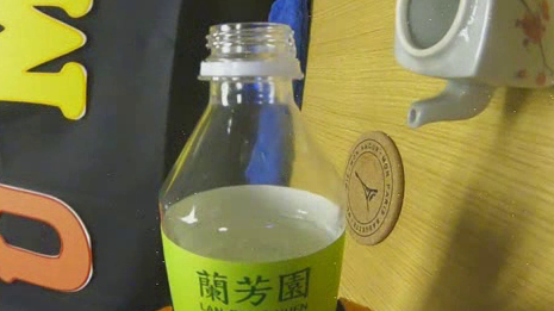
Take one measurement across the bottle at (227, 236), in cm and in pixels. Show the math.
Real span ≈ 5.2 cm
Endpoints: (162, 239), (343, 231)
Span in pixels = sqrt((343 - 162)^2 + (239 - 231)^2) = 181 px
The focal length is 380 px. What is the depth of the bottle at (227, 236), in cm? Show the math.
Depth = focal length * real span / span in pixels = 380 * 5.2 / 181 = 10.9 cm
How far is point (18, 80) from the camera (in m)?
0.599
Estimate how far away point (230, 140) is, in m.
0.106
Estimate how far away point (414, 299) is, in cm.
20.0
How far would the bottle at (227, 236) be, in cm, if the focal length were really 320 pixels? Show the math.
Depth = focal length * real span / span in pixels = 320 * 5.2 / 181 = 9.2 cm
